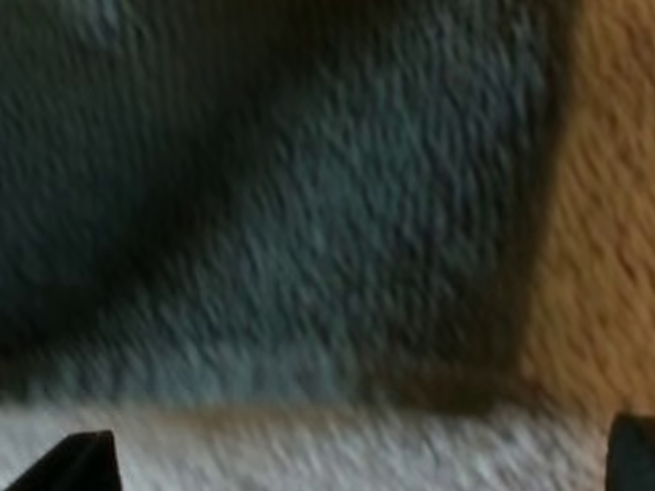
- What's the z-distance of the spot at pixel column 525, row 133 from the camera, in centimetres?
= 13.6
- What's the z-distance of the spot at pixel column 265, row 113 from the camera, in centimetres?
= 13.7
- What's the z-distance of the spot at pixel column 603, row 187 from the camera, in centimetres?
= 13.8
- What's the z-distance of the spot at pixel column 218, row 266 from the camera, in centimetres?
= 14.5
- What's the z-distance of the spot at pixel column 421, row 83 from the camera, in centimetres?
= 13.5
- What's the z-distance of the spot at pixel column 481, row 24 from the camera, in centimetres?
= 13.3
